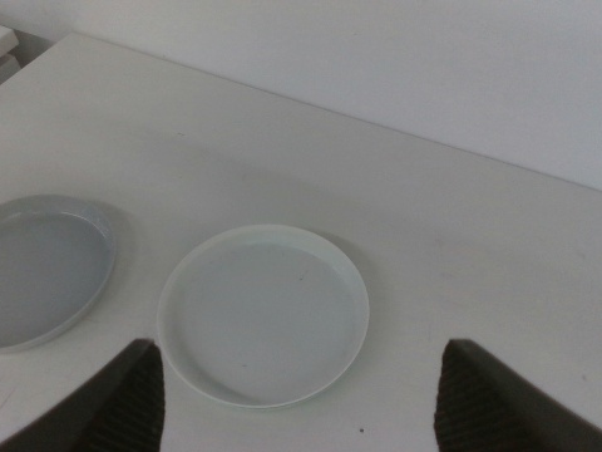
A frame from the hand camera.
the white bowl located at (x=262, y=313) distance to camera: 0.52 meters
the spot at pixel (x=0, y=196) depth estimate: 0.62 meters
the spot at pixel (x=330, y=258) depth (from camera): 0.55 meters
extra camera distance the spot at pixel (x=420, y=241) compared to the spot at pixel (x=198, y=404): 0.10 meters
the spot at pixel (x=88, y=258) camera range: 0.56 meters
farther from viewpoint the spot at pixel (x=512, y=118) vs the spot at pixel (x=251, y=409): the spot at pixel (x=512, y=118)
